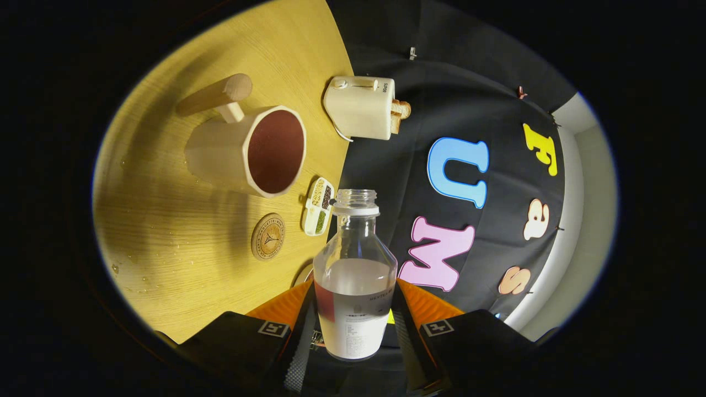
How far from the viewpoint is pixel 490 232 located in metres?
0.635

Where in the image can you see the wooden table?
(165,231)

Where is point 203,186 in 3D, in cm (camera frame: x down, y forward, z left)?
(-2.3, 13.3, 15.6)

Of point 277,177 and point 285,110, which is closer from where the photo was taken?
point 285,110

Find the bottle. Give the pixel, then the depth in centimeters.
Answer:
(354, 275), 9.9 centimeters

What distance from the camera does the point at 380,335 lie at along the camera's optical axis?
113mm

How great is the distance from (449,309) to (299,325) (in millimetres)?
87

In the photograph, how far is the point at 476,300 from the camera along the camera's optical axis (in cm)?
64.8

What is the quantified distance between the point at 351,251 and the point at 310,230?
0.264 meters

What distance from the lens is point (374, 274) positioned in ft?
0.330

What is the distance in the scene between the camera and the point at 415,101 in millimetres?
665

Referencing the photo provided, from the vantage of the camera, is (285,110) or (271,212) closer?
(285,110)

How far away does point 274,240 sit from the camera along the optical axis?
0.254m

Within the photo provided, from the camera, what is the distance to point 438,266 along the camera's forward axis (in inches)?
26.35

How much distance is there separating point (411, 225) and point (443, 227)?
5.43 inches

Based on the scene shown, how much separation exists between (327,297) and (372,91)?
0.397 m

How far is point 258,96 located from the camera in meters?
0.173

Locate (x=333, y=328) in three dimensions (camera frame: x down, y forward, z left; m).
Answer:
(0.104, 0.103, 0.018)

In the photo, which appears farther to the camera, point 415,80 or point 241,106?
point 415,80
